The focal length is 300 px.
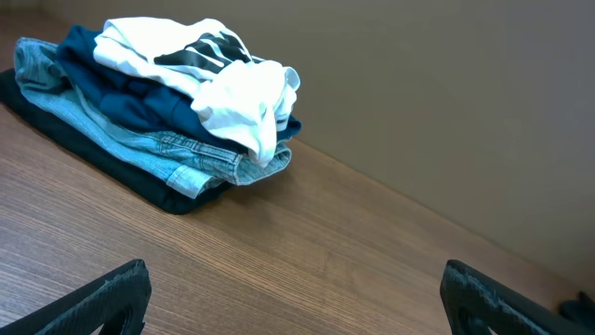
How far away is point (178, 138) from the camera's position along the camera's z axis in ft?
1.05

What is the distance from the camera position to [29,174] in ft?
0.90

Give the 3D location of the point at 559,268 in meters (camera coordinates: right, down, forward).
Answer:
(0.612, 0.235, 0.700)

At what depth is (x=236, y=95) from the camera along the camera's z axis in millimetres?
294

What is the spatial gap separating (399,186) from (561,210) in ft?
1.12

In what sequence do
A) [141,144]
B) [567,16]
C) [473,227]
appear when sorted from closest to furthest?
[141,144] → [567,16] → [473,227]

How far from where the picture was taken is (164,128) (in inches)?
12.67

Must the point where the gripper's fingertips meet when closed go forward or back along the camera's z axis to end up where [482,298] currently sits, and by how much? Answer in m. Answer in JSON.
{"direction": "back", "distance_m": 0.020}

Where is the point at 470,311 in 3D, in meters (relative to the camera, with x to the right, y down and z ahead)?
(0.046, 0.038, 0.080)

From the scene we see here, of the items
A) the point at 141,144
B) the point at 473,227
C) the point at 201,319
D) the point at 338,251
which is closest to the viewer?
the point at 201,319

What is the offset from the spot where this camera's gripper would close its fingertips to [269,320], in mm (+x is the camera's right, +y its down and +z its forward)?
(-25, 104, 176)

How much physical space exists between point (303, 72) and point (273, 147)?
298 mm

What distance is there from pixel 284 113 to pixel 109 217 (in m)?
0.22

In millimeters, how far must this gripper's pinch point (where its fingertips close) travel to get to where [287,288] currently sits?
234

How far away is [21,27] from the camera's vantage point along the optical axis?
476 mm

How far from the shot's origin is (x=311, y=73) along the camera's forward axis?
0.56 meters

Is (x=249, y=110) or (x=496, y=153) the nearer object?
(x=249, y=110)

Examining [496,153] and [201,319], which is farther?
[496,153]

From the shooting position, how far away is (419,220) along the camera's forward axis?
1.960 feet

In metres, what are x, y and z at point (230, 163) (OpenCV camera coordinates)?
(-0.068, -0.005, 0.304)

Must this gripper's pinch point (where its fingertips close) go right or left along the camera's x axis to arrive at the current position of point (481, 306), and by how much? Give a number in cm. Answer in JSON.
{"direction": "right", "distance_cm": 4.7}

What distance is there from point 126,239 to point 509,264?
712 mm

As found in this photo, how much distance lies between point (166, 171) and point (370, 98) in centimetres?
40.3

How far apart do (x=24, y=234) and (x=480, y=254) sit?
2.295 feet

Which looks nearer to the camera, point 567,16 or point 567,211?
point 567,16

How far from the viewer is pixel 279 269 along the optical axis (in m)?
0.33

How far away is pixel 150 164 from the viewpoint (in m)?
0.31
